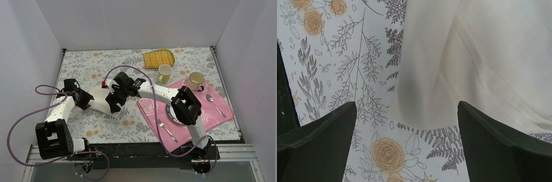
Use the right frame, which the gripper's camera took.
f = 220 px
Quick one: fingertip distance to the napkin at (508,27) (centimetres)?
11.3
